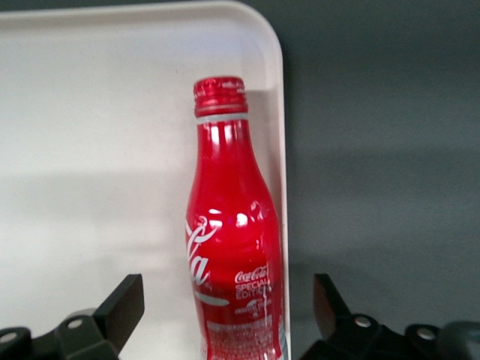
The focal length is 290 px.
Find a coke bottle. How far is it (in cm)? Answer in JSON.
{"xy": [232, 247], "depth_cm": 14.0}
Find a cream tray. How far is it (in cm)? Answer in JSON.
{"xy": [90, 150], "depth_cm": 18.6}
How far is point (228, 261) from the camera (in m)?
0.14
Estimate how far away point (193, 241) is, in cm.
14.7
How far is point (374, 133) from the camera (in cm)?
18.3
